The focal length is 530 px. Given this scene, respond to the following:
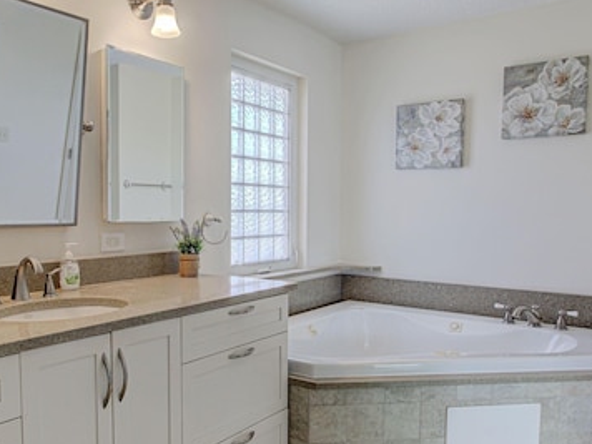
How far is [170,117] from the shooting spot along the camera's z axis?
245 centimetres

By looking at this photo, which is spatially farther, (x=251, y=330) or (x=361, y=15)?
(x=361, y=15)

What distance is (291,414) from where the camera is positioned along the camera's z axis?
2.27m

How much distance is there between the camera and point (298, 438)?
7.37ft

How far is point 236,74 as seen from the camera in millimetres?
3087

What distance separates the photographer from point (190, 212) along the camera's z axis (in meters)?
2.64

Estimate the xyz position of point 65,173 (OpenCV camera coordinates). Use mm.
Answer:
(-893, -187, 1985)

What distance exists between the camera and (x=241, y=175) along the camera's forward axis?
315 centimetres

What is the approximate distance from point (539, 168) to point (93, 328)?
2.84m

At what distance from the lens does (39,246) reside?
191 centimetres

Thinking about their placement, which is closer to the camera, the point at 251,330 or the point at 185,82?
the point at 251,330

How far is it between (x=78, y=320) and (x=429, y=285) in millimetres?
2687

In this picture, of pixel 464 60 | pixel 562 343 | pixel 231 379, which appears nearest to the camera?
pixel 231 379

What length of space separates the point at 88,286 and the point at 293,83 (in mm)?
2089

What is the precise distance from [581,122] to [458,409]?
5.97 feet

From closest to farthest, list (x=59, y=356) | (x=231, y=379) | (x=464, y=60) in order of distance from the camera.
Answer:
(x=59, y=356)
(x=231, y=379)
(x=464, y=60)

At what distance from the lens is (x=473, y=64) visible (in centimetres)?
353

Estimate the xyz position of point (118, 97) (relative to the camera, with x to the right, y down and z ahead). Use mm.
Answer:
(-749, -523, 2197)

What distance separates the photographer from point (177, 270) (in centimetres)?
252

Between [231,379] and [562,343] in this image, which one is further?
[562,343]

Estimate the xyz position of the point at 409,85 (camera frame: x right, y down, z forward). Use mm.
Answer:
(739, -905, 3745)

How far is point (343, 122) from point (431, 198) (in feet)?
2.80

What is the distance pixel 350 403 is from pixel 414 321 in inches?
52.4
